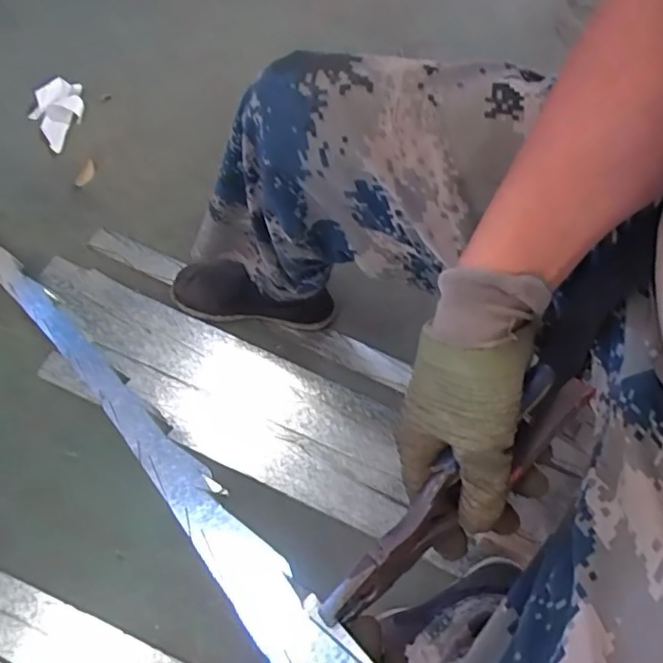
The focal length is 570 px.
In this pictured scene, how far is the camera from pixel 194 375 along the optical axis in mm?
867

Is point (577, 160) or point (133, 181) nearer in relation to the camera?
point (577, 160)

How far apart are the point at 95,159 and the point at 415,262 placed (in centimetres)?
82.4

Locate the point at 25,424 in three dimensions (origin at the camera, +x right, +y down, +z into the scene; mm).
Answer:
(-471, 143, 872)

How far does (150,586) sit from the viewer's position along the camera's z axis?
2.479ft

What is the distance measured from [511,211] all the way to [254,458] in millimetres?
592

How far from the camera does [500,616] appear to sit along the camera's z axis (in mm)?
390

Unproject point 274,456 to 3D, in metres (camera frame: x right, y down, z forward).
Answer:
(-0.081, 0.178, 0.805)

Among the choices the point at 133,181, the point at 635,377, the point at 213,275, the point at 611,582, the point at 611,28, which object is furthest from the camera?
the point at 133,181

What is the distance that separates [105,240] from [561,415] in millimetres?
851

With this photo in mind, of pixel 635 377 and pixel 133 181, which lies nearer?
pixel 635 377

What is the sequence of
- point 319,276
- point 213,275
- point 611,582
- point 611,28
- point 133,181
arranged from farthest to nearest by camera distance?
1. point 133,181
2. point 213,275
3. point 319,276
4. point 611,582
5. point 611,28

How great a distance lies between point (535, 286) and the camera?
31.6 cm

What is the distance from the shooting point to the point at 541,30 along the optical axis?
1.098 meters

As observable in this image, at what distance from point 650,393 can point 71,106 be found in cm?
113.5

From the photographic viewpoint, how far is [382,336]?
0.918 m

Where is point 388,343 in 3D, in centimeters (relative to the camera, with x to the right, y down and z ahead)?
(9.4, 2.0, 92.4)

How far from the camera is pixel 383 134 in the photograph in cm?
41.2

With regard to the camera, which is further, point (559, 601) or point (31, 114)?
point (31, 114)

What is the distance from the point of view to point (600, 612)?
323mm

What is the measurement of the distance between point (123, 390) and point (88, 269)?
393 millimetres

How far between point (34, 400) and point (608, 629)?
846 millimetres

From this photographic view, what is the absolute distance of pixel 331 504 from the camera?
0.781 meters
